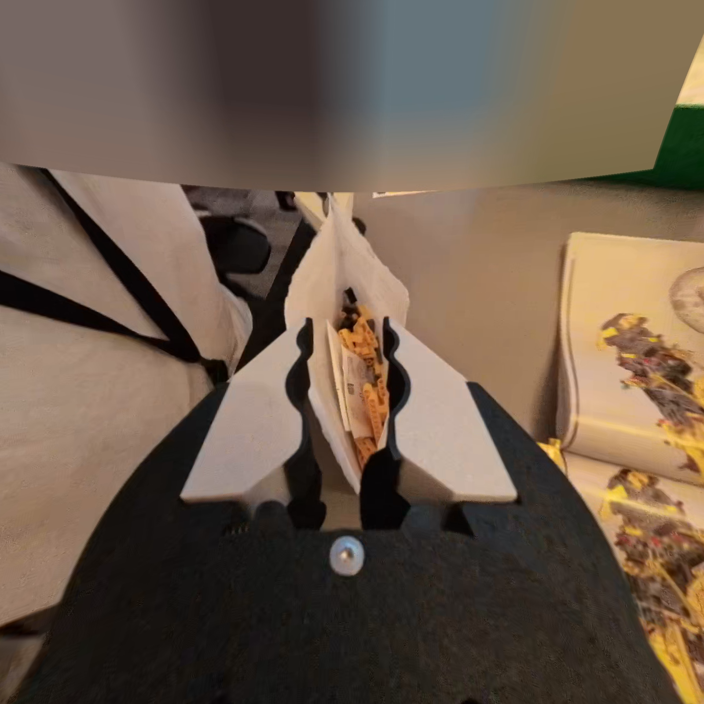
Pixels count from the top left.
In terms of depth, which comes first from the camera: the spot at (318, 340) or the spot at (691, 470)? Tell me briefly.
Going with the spot at (318, 340).
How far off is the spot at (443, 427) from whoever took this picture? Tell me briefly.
0.078 m or so.
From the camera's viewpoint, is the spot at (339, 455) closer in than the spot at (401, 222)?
yep
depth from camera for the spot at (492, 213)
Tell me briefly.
0.404 m.
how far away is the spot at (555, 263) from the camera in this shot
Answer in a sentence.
The depth is 0.365 m.
